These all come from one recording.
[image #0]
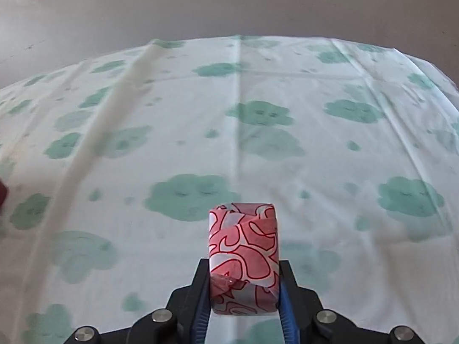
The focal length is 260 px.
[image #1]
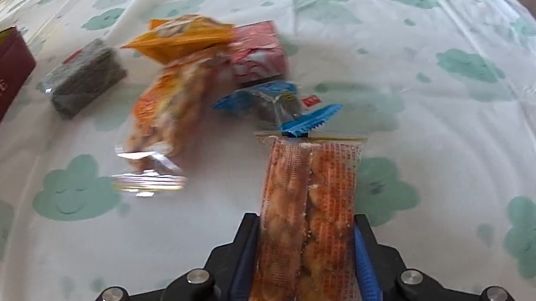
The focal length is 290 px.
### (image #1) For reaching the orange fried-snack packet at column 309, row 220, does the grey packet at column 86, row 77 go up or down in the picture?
Down

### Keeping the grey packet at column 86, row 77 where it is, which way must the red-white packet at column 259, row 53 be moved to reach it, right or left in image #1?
Left

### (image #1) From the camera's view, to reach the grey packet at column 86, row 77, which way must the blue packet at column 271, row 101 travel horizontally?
Left

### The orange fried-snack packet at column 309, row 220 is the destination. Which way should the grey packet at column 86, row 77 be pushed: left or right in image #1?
Right

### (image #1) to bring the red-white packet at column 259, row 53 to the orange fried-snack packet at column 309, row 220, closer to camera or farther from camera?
Closer

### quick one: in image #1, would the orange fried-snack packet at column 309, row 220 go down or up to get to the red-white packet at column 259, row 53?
Up

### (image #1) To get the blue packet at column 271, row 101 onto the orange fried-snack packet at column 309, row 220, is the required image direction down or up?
Down

